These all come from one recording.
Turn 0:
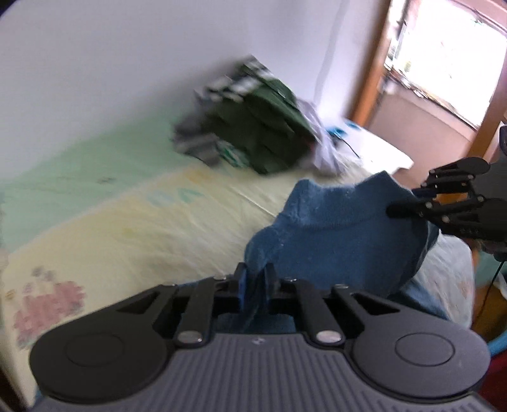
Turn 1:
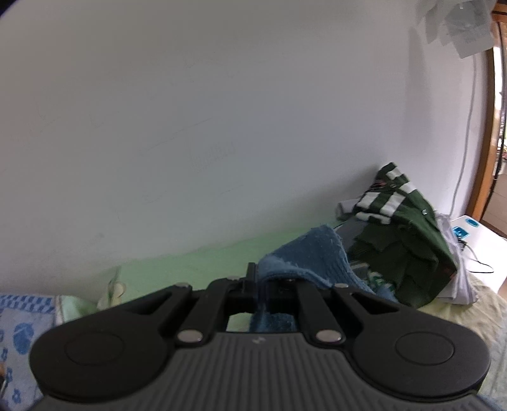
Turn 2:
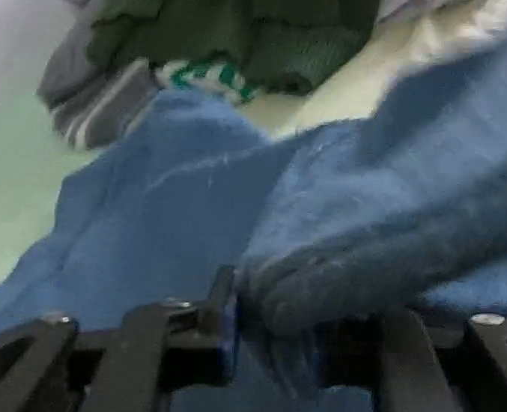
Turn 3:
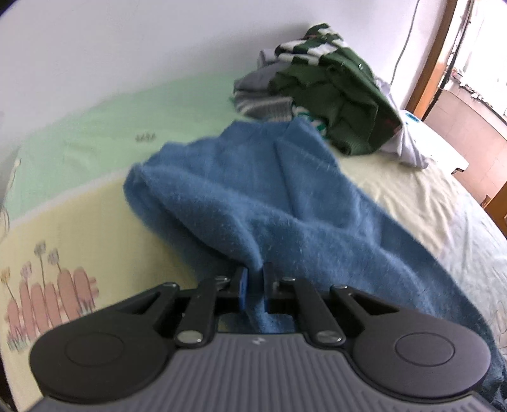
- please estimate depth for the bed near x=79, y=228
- Approximately 18.1 centimeters.
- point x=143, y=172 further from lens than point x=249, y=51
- No.
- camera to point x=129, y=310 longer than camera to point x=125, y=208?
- No.
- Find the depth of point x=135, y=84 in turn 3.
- Approximately 35.0 centimeters.
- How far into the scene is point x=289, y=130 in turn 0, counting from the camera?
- Approximately 45.2 centimeters.
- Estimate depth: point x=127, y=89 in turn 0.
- Approximately 41.2 centimeters.
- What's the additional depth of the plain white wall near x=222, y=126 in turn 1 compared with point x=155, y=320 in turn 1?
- Approximately 34.2 centimeters.
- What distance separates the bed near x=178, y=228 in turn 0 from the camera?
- Approximately 30.9 centimeters.
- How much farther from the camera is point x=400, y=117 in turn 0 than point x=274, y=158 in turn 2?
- 186.0 centimeters.
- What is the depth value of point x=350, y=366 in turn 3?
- Approximately 4.8 centimeters.
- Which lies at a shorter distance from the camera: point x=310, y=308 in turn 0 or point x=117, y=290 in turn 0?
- Point x=310, y=308 in turn 0.
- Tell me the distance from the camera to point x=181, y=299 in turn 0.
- Approximately 8.1 centimeters.
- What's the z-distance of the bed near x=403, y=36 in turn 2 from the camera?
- Approximately 35.9 centimeters.
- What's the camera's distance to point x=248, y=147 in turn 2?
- Approximately 29.3 centimeters.
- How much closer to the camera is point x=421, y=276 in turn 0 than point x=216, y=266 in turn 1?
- 14.3 centimeters.
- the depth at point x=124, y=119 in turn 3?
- Approximately 30.9 centimeters.
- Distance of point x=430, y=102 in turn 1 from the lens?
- Approximately 56.6 centimeters.
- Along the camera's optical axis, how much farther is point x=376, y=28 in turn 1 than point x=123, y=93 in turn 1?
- Approximately 8.9 centimeters.
